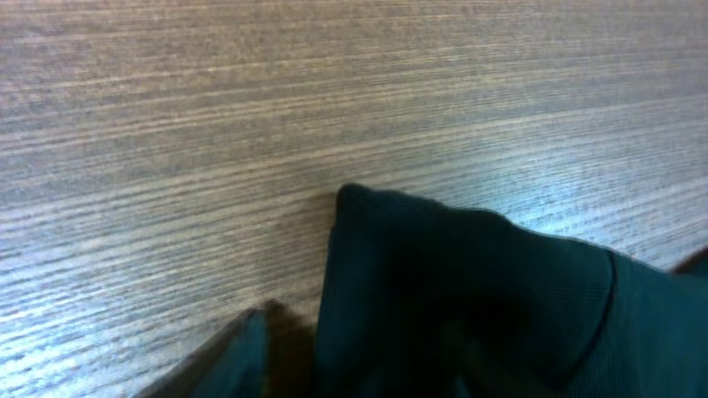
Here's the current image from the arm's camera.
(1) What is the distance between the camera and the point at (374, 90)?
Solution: 13.0 cm
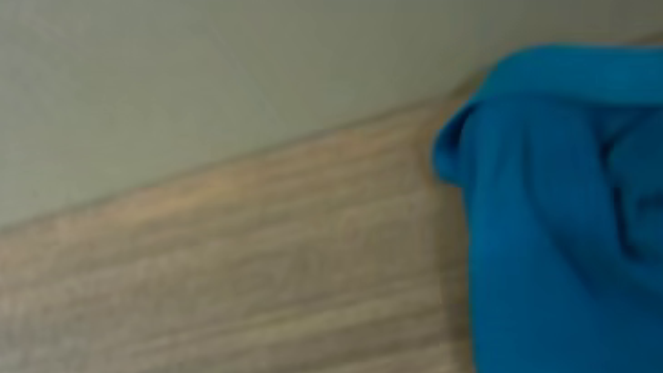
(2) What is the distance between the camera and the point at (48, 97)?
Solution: 24.7 cm
